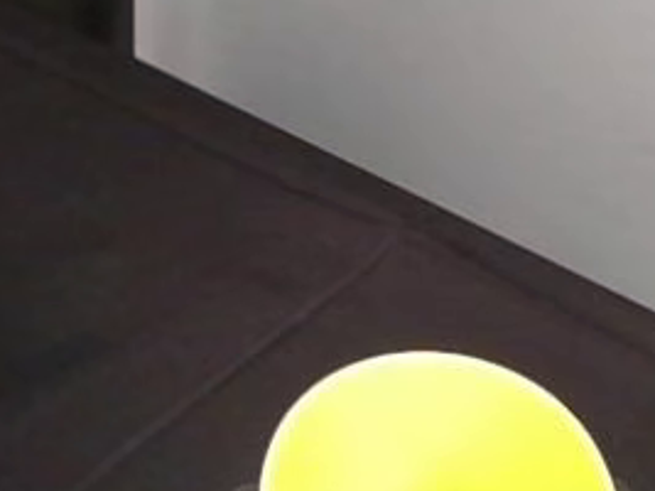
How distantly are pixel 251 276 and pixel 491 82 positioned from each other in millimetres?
385

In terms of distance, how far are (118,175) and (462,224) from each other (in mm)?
190

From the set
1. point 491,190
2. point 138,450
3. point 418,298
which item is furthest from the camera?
point 491,190

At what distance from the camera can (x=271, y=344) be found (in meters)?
0.437

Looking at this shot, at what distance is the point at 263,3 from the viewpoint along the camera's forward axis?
91.7 centimetres

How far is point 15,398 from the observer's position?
39.6 centimetres

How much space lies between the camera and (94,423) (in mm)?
389

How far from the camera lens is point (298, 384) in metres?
0.418

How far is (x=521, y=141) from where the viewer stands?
2.596ft

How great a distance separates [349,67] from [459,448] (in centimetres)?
73.1

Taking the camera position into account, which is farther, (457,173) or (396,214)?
(457,173)

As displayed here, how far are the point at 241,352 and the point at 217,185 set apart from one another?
0.135 m

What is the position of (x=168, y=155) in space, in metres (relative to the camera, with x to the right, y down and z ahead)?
(-0.091, -0.052, 0.556)

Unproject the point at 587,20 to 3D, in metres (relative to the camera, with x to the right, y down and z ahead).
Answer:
(0.195, -0.169, 0.712)

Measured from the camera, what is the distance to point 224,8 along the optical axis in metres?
0.952

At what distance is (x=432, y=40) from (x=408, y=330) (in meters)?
0.417

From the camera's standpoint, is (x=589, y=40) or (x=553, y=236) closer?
(x=589, y=40)

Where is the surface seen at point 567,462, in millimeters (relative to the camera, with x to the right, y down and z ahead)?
(41, 37, 165)

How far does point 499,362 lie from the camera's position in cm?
44.1

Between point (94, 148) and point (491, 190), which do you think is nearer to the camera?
point (94, 148)

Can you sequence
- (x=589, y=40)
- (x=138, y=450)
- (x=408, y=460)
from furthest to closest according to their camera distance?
(x=589, y=40)
(x=138, y=450)
(x=408, y=460)

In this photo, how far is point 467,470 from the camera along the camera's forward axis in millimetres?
178

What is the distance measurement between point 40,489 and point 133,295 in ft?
0.379
